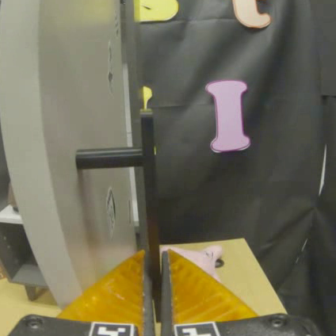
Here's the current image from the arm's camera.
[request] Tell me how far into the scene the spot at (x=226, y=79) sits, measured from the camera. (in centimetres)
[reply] 91 cm or so.
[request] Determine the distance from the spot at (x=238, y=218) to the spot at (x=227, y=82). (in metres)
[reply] approx 0.65 m
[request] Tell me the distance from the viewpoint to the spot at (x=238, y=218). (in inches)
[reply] Approximately 42 in.
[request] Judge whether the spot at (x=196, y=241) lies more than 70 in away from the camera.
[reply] No
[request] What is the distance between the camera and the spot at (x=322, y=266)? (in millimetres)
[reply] The camera is 993 mm from the spot at (x=322, y=266).
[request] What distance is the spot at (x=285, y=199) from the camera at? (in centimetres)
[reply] Its depth is about 105 cm.
